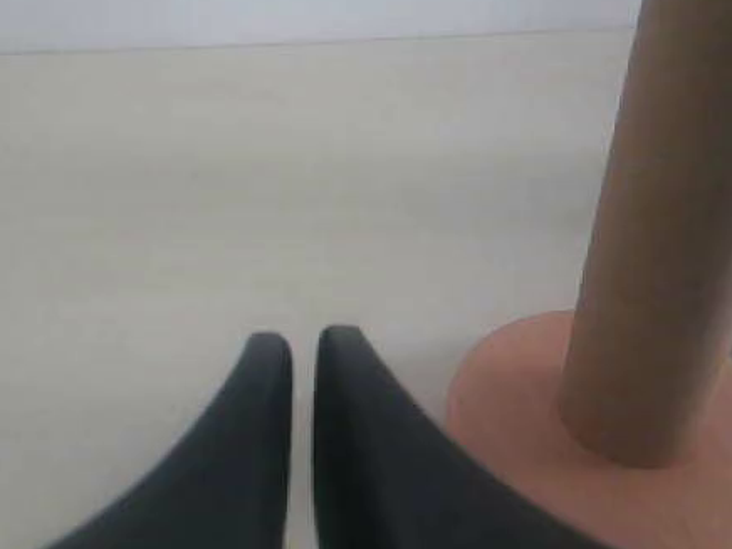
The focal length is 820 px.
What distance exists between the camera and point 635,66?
8.84 inches

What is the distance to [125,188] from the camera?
496mm

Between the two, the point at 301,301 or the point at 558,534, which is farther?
the point at 301,301

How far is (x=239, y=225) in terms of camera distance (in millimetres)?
463

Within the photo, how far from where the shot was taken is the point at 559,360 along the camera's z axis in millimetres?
340

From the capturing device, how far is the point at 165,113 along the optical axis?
0.572 meters

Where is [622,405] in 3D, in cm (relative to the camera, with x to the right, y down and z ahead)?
(8.3, 4.2, 28.3)

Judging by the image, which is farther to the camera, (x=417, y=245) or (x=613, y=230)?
(x=417, y=245)

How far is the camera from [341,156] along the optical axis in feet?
1.710

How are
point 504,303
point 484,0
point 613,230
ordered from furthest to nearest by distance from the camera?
point 484,0
point 504,303
point 613,230

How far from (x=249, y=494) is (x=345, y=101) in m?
0.530

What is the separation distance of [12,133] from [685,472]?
46.3 centimetres

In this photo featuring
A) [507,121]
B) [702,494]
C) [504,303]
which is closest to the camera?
[702,494]

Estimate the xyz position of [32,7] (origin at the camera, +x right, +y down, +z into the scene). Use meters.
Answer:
(-0.266, -0.213, 0.631)

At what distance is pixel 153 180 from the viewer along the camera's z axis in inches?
19.79

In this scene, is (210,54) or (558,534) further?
(210,54)

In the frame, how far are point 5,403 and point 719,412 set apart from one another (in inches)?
11.43

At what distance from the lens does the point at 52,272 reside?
0.432m

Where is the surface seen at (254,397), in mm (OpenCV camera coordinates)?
(-13, 14, 94)

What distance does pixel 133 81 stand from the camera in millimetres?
615

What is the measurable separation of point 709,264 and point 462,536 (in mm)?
197

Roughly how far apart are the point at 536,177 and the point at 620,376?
0.244m

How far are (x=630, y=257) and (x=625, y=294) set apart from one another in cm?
1.4
